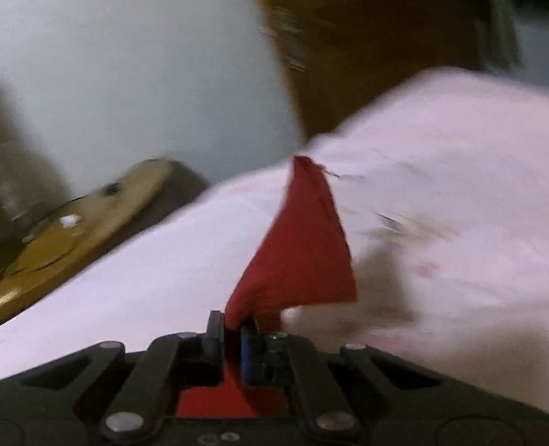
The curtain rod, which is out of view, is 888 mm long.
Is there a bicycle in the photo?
No, there is no bicycle in view.
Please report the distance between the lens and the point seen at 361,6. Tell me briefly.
Close to 94.7 cm.
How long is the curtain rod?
888 mm
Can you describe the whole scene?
A black gripper at the bottom of the view holds up a piece of red fabric. Behind it is a blurry pale, pinkish-white sheet with a few faint marks. Further back are a grey wall, a brown wooden surface on the left and a dark brown panel at the top.
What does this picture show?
A black gripper is holding a piece of red cloth above a pale sheet.
